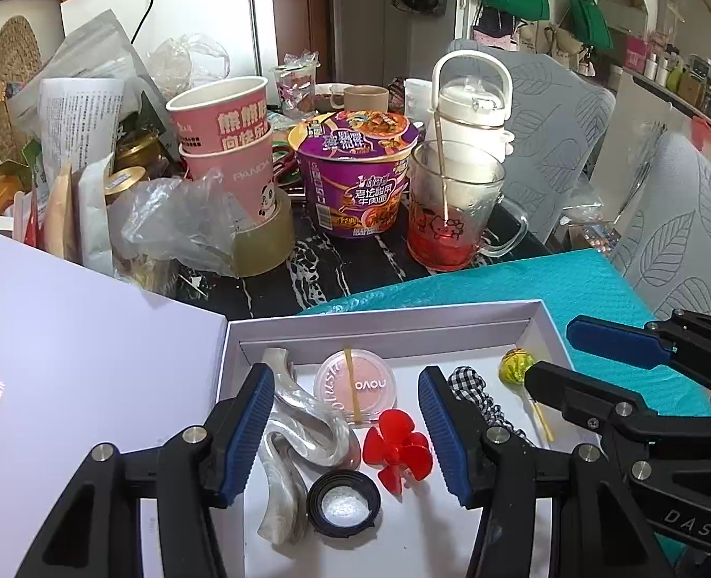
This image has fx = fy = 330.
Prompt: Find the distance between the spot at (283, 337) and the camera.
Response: Roughly 20.9 cm.

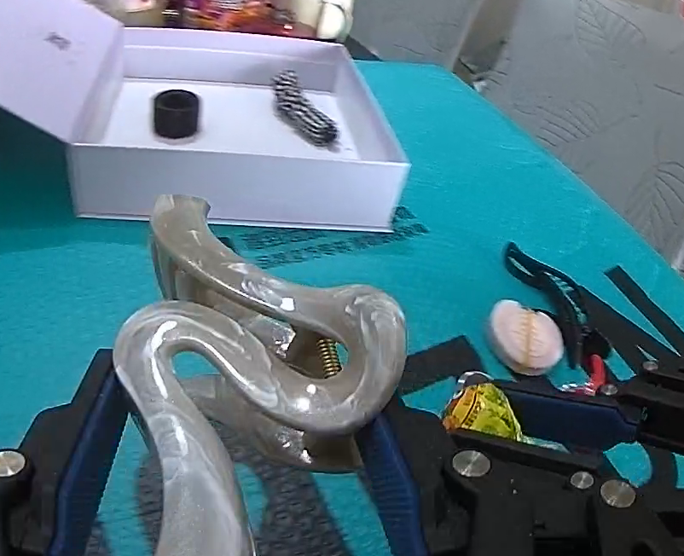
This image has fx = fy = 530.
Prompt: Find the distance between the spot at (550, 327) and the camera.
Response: Roughly 33.2 cm.

